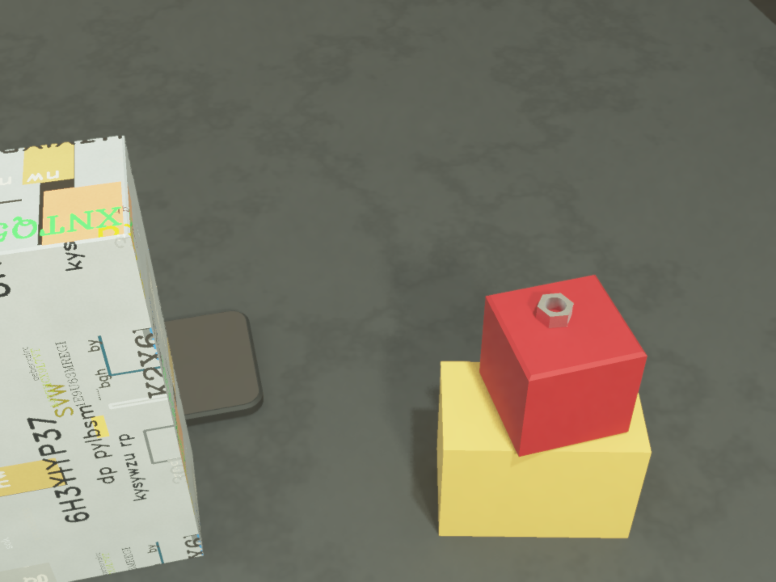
Measure how far the nut at [557, 305] and the block at [533, 482] are from each other. A rough figure will do. Use a full sentence. -> The nut at [557, 305] and the block at [533, 482] are 8 cm apart.
How far does the spot at pixel [537, 368] lie from the point of view of this shot? A rough figure will do. Use a full sentence. -> From the viewpoint of this photo, the spot at pixel [537, 368] is 39 cm away.
Is the spot at pixel [604, 464] in front of the spot at pixel [418, 401], as seen from the camera? -> yes
How far is the spot at pixel [498, 217] from me, looking through this camera? A rough figure will do. Use a full sentence. -> The spot at pixel [498, 217] lies at roughly 64 cm from the camera.
Tell me the distance from the viewpoint to the nut at [557, 305]. A rough figure will do. Use a full sentence. -> The photo places the nut at [557, 305] at a depth of 41 cm.
Report the depth difference of the spot at pixel [161, 495] with respect to the spot at pixel [58, 261]. A rough figure will do. Use a full sentence. -> With the spot at pixel [58, 261] set to zero depth, the spot at pixel [161, 495] sits at 9 cm.
Estimate the distance between the camera and the block at [533, 482]. A rough figure will do. Use a full sentence. -> The camera is separated from the block at [533, 482] by 44 cm.
How far from the camera would you say the spot at pixel [139, 466] is? A rough figure will do. Tell me briefly. -> The depth of the spot at pixel [139, 466] is 41 cm.
